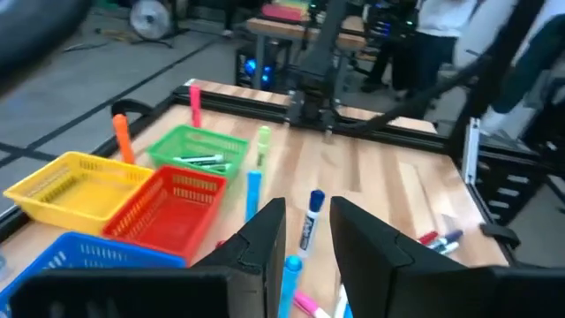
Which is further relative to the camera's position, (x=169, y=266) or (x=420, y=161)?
(x=420, y=161)

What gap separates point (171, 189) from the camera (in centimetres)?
47.5

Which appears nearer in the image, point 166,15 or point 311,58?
point 311,58

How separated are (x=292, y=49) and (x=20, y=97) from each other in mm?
2464

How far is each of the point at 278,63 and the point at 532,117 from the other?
215.7cm

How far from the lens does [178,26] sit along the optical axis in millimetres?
4700

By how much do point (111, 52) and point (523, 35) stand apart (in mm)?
4014

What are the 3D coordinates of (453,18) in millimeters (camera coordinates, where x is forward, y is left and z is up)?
(1769, -1058, 893)

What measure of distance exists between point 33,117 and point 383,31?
271.0 centimetres

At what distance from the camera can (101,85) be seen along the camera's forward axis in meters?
2.705

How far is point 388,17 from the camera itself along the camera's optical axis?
2101 millimetres

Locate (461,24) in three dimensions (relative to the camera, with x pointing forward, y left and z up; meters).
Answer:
(1.799, -1.126, 0.874)

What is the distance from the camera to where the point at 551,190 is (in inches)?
83.41

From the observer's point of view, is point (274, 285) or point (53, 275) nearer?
point (53, 275)

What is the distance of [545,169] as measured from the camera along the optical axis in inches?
26.51

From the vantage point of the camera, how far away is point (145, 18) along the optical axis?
143.64 inches

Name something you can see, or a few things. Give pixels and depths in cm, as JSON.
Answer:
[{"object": "blue-capped marker", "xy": [311, 220], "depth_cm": 36.9}]

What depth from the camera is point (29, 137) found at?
1.945m
